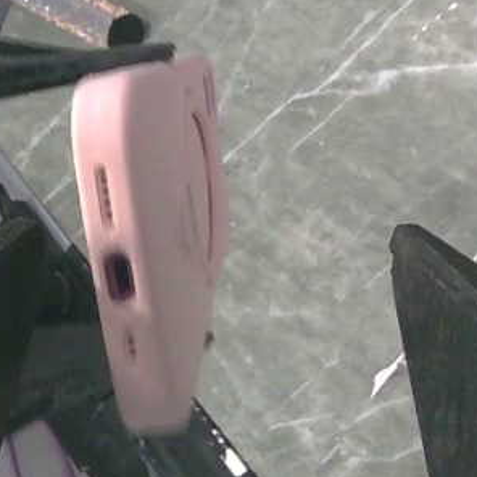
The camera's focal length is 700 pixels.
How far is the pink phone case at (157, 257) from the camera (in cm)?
14.0
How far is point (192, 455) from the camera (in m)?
0.496
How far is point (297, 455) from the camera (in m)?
0.448
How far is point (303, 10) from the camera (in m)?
0.488
